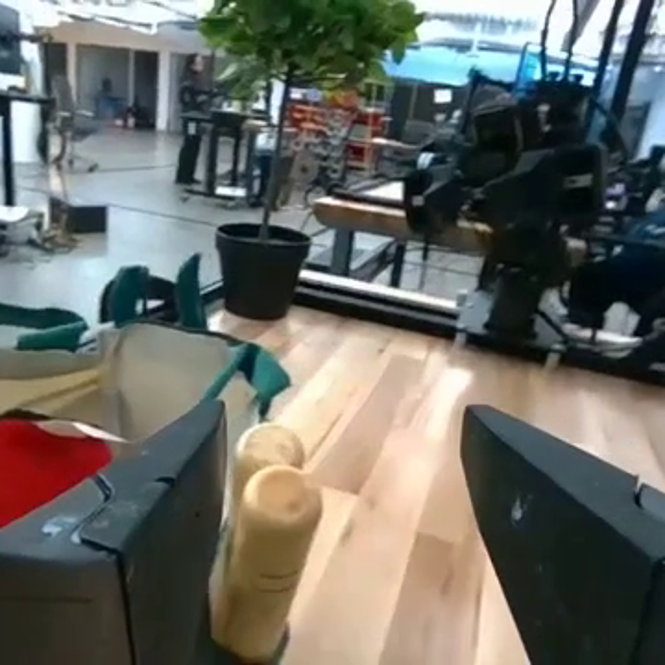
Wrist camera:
Which way to the bag near x=122, y=385 from the tool tip, left or right?
Answer: Left.
The bag near x=122, y=385: still ahead of the fingertips after they advance 30 centimeters in the direction they face?
Answer: No.
